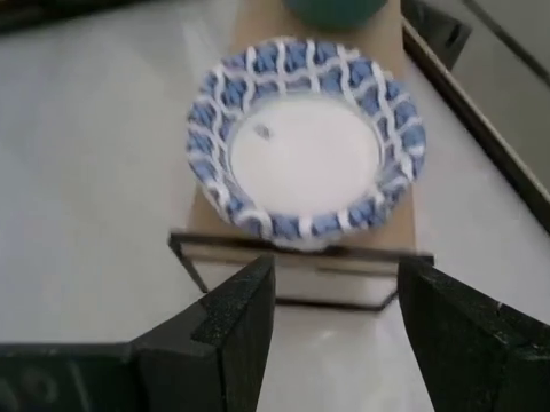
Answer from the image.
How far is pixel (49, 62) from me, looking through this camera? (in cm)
66.3 cm
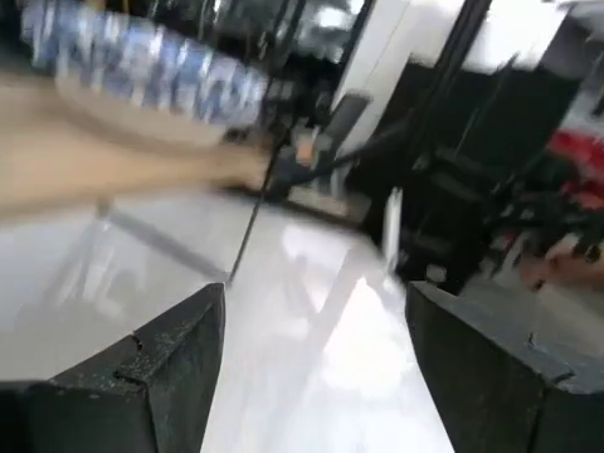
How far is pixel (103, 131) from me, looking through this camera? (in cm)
28.9 cm
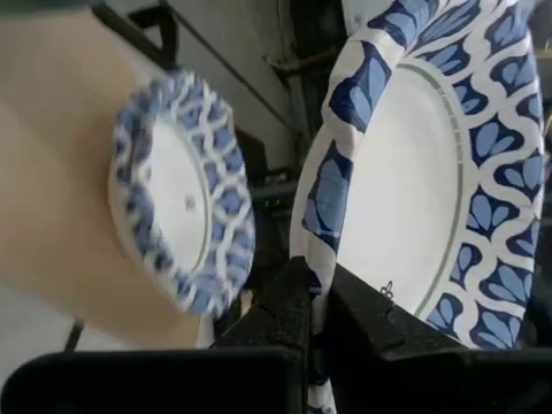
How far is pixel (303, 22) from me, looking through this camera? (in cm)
440.4 cm
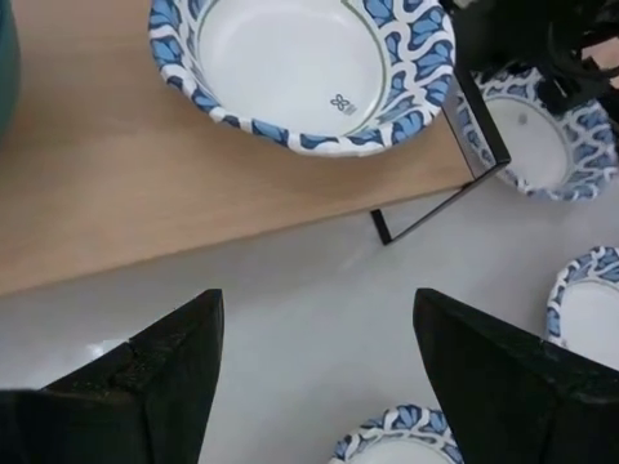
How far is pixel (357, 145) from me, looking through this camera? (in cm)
22.4 cm
